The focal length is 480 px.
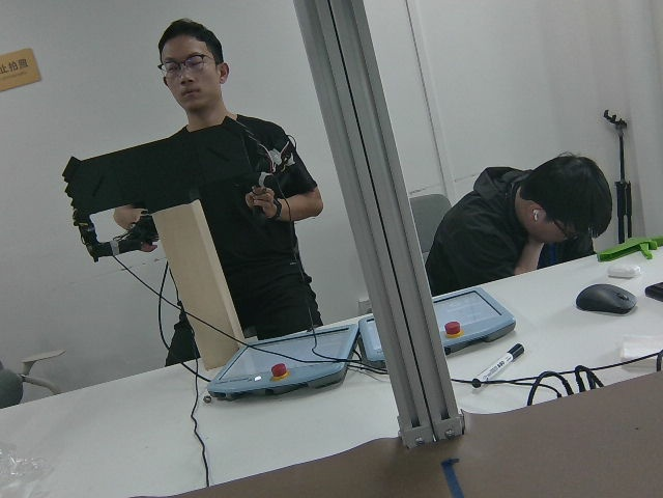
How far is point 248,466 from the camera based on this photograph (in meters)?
0.747

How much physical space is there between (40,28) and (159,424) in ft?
7.069

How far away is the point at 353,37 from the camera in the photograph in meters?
0.434

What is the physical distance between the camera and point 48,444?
100.0cm

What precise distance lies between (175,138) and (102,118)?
152.7 cm

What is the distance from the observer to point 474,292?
3.685 ft

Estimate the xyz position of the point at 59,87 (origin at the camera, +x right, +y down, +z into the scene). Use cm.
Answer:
(-129.8, -78.2, 228.8)

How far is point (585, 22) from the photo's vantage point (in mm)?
2355

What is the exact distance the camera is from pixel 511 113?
2.438 metres

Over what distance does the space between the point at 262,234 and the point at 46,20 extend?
1723 millimetres

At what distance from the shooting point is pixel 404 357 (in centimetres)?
49.8

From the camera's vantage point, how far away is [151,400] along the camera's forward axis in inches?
42.28

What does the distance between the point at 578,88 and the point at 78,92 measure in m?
2.454

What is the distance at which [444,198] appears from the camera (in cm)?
221.1

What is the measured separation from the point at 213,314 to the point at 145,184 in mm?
337

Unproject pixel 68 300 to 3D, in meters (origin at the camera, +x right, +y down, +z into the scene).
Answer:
(-1.317, 0.242, 2.409)

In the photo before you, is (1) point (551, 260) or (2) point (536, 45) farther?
(2) point (536, 45)

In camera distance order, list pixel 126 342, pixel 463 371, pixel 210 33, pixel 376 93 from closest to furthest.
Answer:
pixel 376 93 < pixel 463 371 < pixel 210 33 < pixel 126 342

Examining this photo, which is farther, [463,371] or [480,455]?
[463,371]

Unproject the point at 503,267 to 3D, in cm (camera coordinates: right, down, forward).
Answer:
(50.3, 4.5, 141.2)

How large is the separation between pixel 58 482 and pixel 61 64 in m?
2.088

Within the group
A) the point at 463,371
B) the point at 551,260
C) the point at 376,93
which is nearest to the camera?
the point at 376,93

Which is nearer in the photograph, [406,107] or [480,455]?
[480,455]
